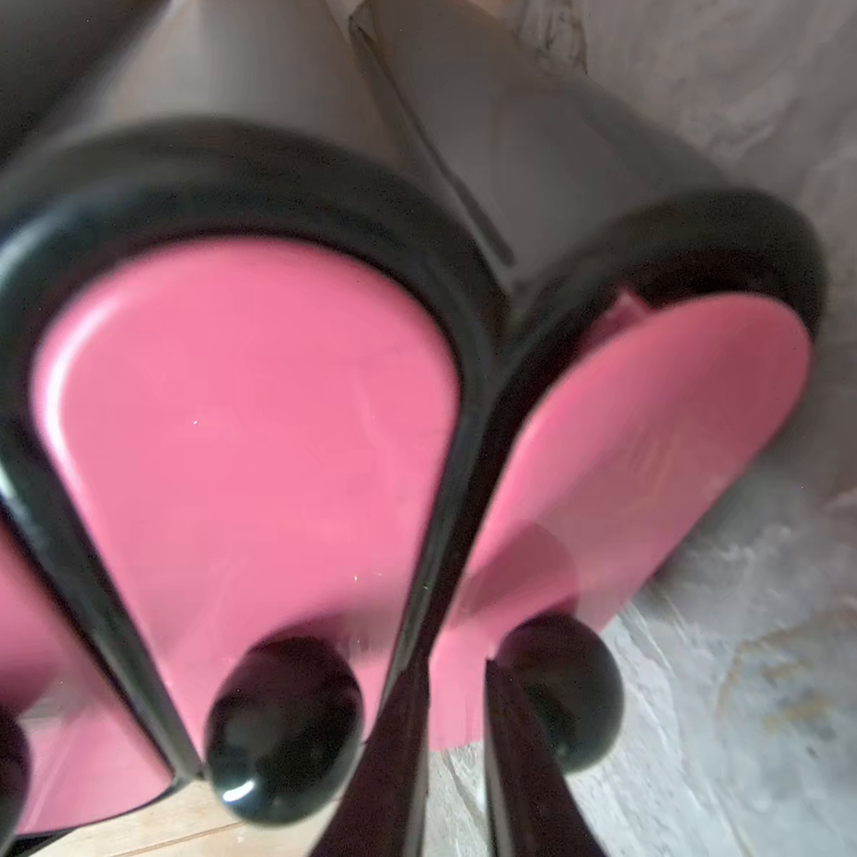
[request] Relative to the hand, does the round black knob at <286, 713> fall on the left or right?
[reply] left
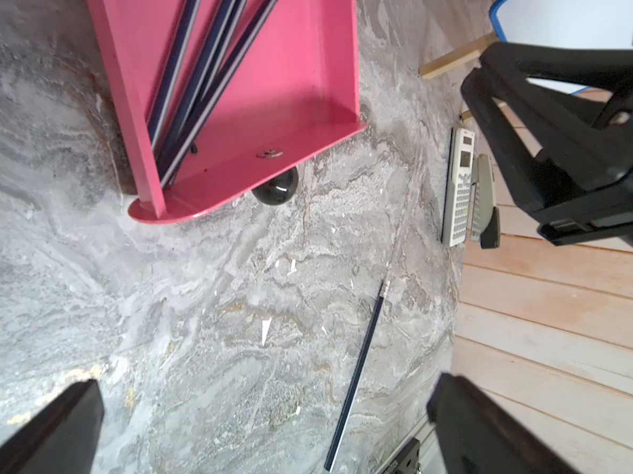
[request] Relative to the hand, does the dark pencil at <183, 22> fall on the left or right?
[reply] left
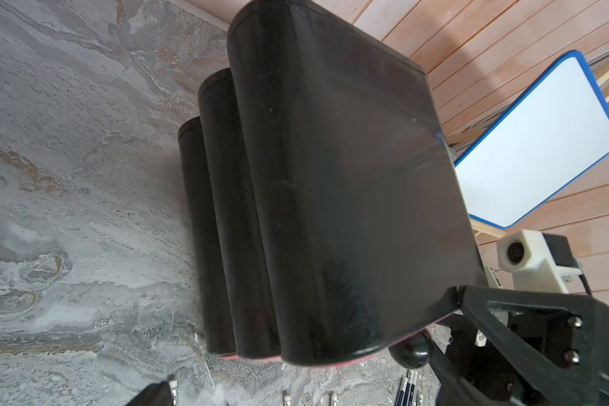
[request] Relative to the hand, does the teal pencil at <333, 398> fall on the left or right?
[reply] right
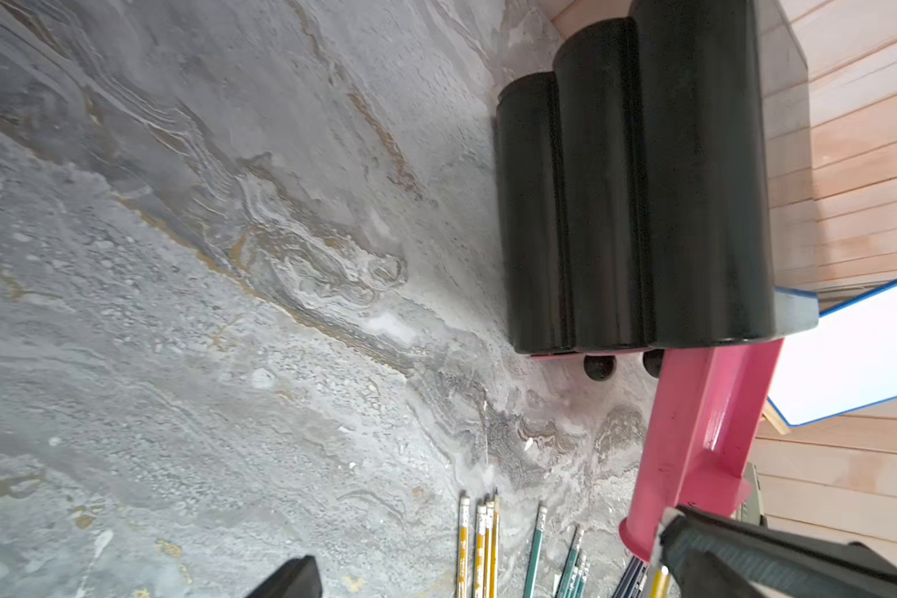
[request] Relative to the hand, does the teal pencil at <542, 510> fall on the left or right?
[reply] right
